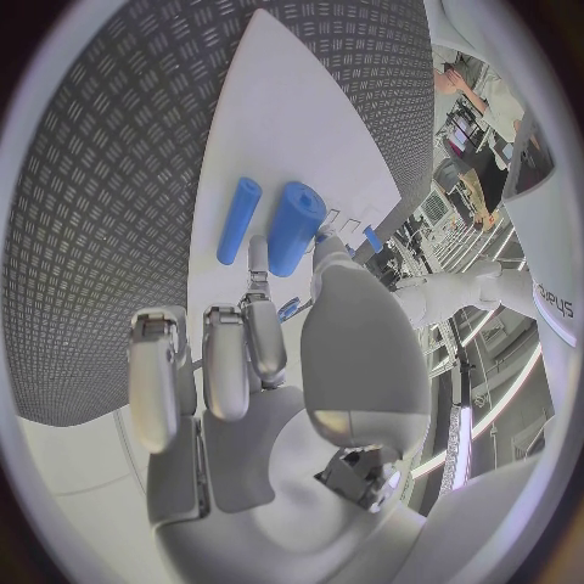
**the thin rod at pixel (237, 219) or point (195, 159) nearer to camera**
point (195, 159)

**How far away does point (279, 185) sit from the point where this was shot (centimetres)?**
around 10.6 cm

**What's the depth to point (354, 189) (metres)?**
around 0.160 m

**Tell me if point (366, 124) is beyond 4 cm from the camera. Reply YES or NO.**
YES

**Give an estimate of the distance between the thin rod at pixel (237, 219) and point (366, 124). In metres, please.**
around 0.123 m

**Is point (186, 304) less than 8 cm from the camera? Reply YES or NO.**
NO

